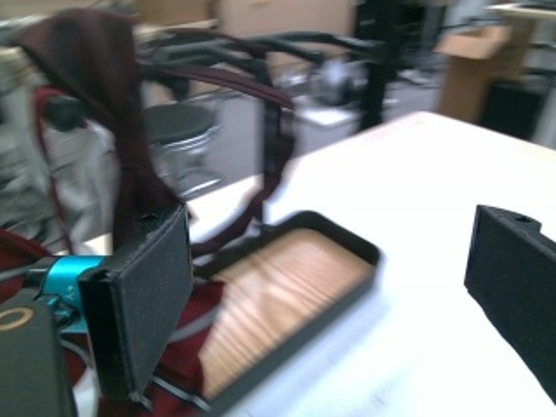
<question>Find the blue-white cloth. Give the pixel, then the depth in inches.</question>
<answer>There isn't a blue-white cloth in this view.</answer>
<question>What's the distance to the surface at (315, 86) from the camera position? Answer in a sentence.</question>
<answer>From where the picture was taken, the surface at (315, 86) is about 95.5in away.</answer>
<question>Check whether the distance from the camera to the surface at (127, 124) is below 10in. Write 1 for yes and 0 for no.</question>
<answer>1</answer>
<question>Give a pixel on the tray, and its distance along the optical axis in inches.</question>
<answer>(358, 249), 13.0in</answer>
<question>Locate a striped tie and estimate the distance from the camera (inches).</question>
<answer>I can't find the striped tie in this picture.</answer>
